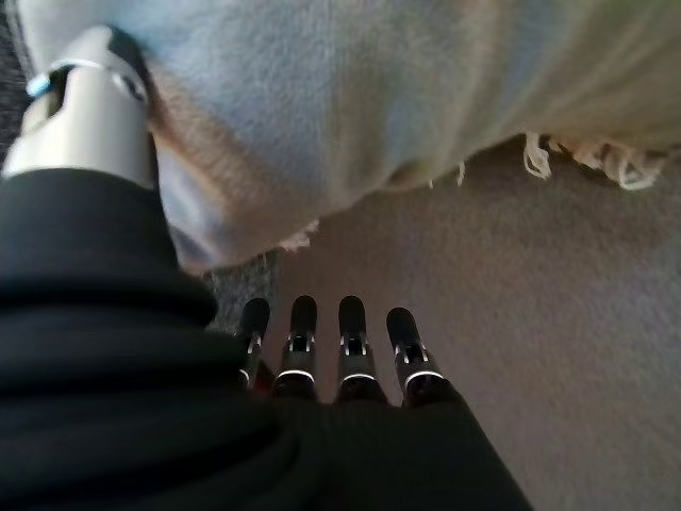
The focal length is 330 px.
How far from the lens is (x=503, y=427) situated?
42.4cm

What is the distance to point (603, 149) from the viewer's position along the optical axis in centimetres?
28.3

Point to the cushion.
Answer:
(372, 95)

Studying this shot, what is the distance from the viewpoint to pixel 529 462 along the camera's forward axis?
413mm

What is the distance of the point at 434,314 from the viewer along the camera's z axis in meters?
0.450

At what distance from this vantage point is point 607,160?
0.930ft
